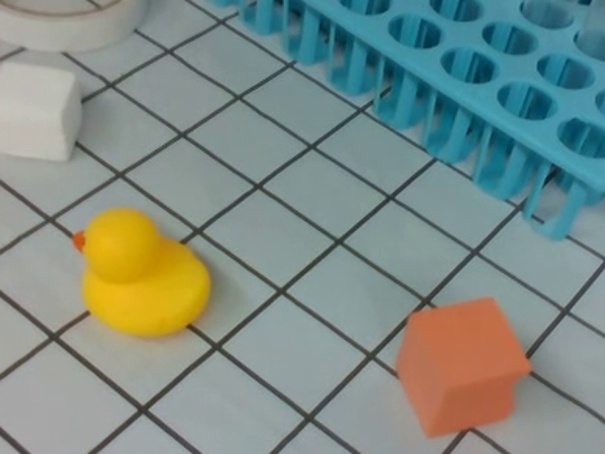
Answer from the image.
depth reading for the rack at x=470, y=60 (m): 0.456
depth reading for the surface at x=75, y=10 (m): 0.518
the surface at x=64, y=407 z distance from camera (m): 0.348
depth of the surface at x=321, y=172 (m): 0.452
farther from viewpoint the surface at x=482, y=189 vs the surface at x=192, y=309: surface at x=482, y=189
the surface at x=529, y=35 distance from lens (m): 0.466
